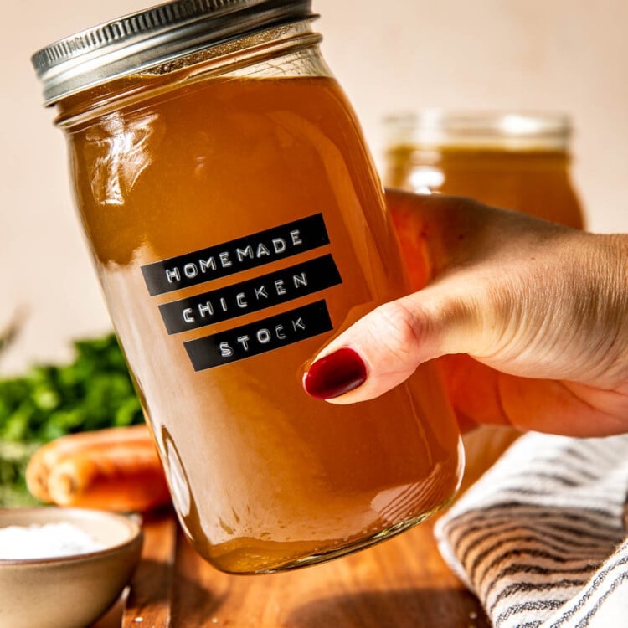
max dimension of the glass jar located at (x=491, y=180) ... 6.7 inches.
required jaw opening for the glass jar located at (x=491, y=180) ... 3.5 inches.
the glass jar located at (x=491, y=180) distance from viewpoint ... 25.5 inches.
